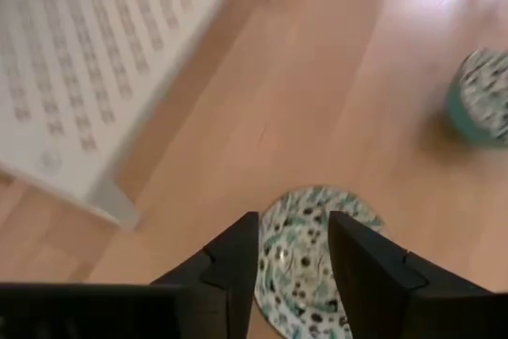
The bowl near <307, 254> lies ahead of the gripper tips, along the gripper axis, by 11.6 centimetres.
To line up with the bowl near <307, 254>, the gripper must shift right.
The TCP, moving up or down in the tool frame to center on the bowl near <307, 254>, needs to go 9.3 centimetres down.
